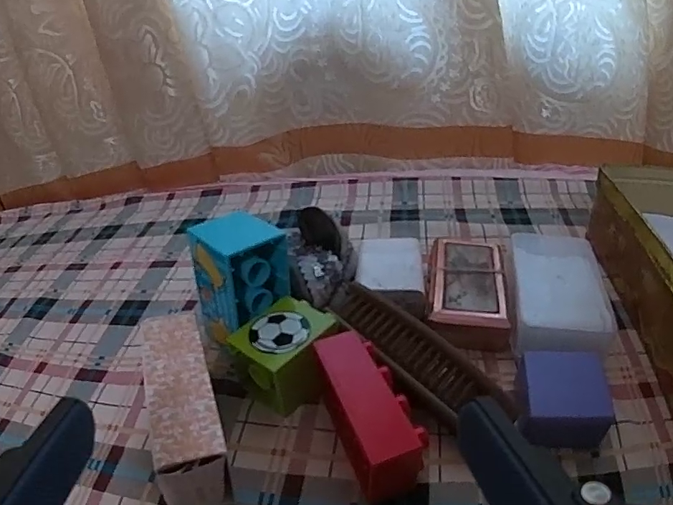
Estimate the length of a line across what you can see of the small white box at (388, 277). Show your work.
Actual span ≈ 3.6 cm
Endpoints: (355, 277), (423, 277)
Apparent span = 423 - 355 = 68 px
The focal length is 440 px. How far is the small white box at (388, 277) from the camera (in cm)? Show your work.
Distance from the camera = focal length · actual span / apparent span = 440 · 3.6 / 68 = 23.3 cm
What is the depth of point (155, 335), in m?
0.18
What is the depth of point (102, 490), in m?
0.17
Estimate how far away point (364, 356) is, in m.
0.17
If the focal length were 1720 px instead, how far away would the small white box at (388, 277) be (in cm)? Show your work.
Distance from the camera = focal length · actual span / apparent span = 1720 · 3.6 / 68 = 91.1 cm
